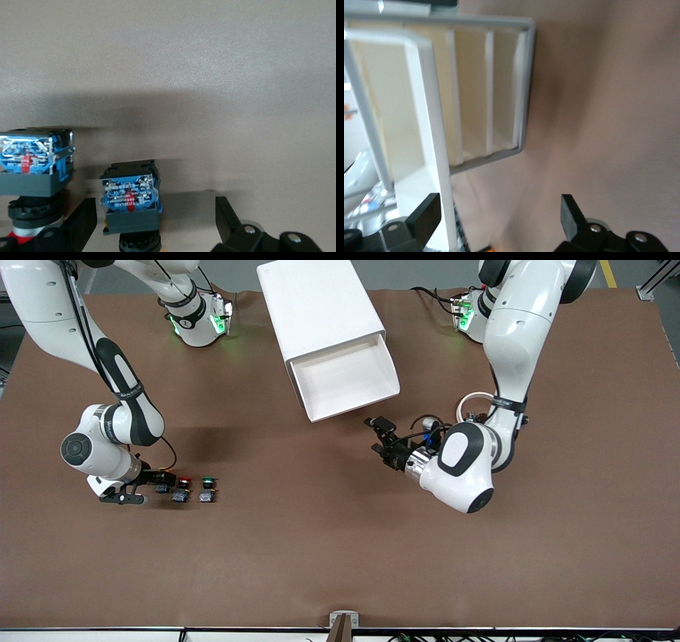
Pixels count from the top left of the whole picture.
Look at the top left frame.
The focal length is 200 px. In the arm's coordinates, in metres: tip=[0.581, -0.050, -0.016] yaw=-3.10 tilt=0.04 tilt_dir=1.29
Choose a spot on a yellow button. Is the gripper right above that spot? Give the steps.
Yellow button: pixel (129, 197)
Going straight down, the gripper lands at: (155, 200)
Gap right in the picture ≈ -0.014 m
Gap up in the picture ≈ 0.020 m
Picture right, in the arm's axes = (cos(yaw), sin(yaw)) = (cos(-3.10), sin(-3.10)) = (-0.999, -0.042)
Picture up, in the arm's axes = (-sin(yaw), cos(yaw)) = (0.042, -0.999)
Move = gap right * picture right + gap up * picture up = -0.014 * (-0.999, -0.042) + 0.020 * (0.042, -0.999) = (0.015, -0.019) m
New position = tip + move = (0.581, -0.050) + (0.015, -0.019) = (0.596, -0.069) m
Length of the move = sqrt(0.015^2 + (-0.019)^2) = 0.024 m
Lined up (within 0.02 m)? 0.024 >= 0.02, so no
